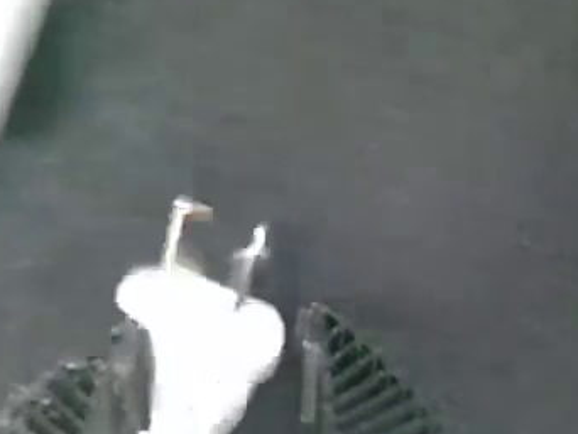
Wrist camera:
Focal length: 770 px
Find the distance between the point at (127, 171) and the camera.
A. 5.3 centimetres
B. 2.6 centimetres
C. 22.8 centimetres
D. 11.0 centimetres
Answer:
D
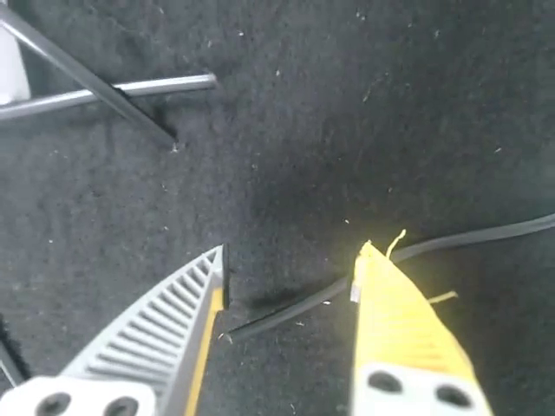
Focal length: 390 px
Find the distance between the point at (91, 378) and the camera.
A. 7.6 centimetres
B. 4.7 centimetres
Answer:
A
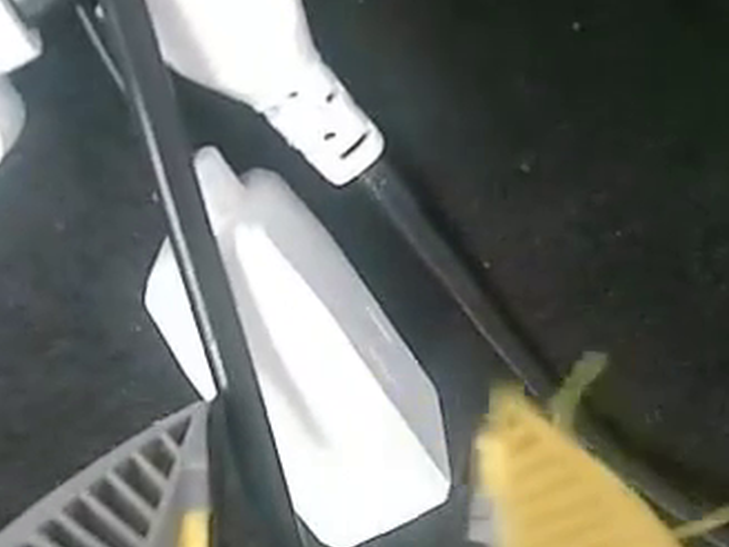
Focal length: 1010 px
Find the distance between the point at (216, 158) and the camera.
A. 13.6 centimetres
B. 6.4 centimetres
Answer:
A
